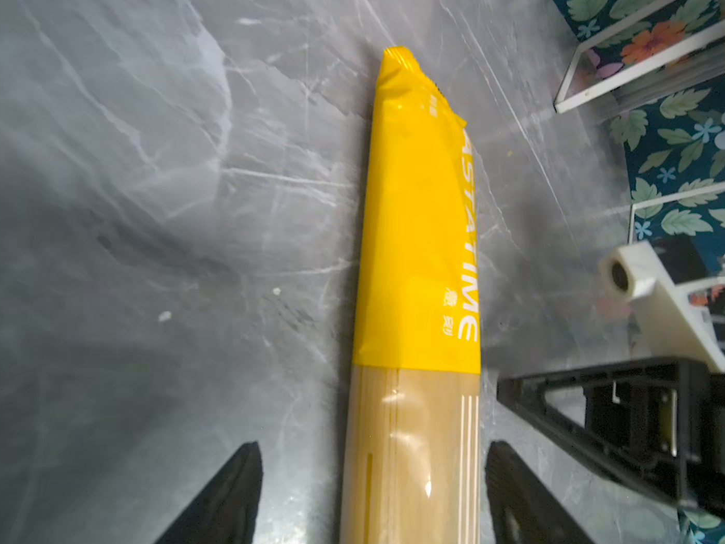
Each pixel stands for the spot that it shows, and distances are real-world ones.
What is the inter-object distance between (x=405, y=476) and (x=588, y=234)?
1.322ft

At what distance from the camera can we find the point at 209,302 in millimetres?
124

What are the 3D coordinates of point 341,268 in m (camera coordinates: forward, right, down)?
(0.163, -0.010, -0.002)

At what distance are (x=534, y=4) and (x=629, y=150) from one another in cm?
44.9

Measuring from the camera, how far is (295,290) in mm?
146

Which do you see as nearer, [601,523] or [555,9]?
[601,523]

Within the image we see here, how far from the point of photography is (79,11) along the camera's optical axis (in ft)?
0.361

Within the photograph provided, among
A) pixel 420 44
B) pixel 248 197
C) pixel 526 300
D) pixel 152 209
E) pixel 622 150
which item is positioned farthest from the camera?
pixel 622 150

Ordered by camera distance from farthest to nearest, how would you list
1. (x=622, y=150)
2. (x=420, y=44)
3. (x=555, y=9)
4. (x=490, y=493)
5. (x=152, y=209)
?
(x=622, y=150), (x=555, y=9), (x=420, y=44), (x=152, y=209), (x=490, y=493)

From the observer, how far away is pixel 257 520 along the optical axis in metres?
0.069

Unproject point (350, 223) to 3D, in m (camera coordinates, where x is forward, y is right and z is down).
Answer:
(0.170, -0.006, -0.022)

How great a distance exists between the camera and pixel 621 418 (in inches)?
7.70

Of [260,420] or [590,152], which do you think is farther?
[590,152]

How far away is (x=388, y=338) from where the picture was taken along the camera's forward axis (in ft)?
0.486

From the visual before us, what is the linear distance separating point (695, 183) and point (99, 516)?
86.6cm

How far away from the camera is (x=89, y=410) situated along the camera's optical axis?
101 millimetres

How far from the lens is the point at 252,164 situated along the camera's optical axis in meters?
0.141

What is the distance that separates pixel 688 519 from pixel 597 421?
0.626 meters

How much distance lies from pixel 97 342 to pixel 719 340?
0.303 metres

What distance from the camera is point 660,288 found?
0.200m

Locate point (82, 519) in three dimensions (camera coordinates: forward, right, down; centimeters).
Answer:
(9.7, -7.5, 6.2)

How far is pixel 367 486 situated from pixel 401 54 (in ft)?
0.630

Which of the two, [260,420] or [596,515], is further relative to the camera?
[596,515]
